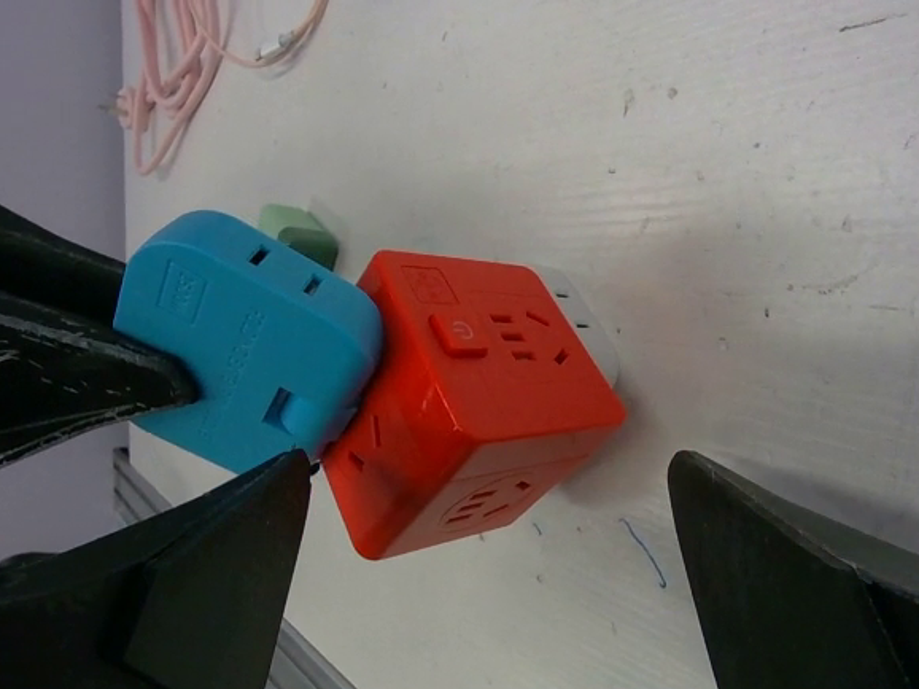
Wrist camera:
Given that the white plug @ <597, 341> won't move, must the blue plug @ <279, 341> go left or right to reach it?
Right.
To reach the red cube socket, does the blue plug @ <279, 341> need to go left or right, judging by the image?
Right.
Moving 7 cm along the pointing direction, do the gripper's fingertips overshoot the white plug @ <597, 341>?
Yes.
